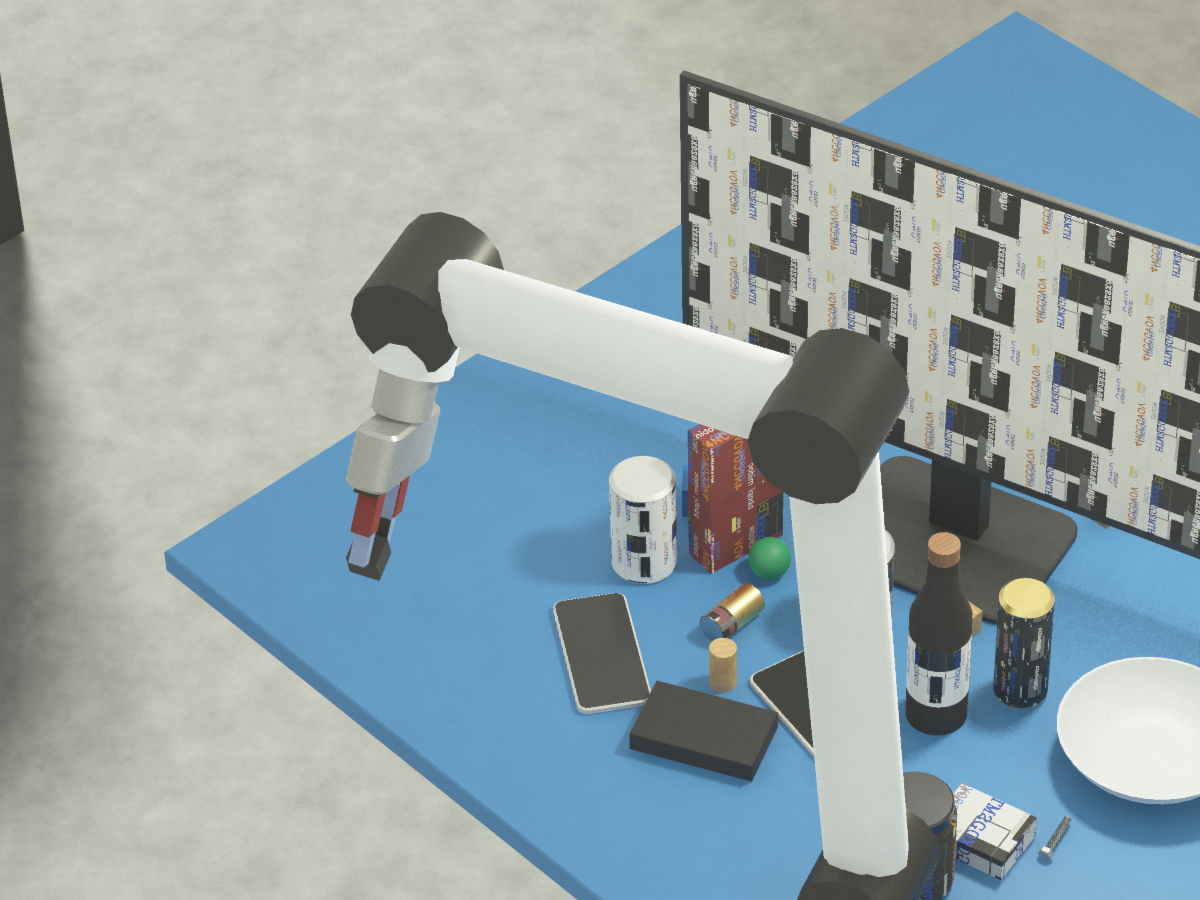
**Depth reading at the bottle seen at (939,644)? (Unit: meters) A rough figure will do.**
3.9 m.

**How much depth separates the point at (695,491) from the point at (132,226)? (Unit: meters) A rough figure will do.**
1.6 m.

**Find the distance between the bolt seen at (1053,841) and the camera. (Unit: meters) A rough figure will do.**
3.9 m.

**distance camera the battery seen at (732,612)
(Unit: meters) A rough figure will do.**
4.1 m.

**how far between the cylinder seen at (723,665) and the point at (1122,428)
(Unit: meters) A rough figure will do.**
0.4 m.

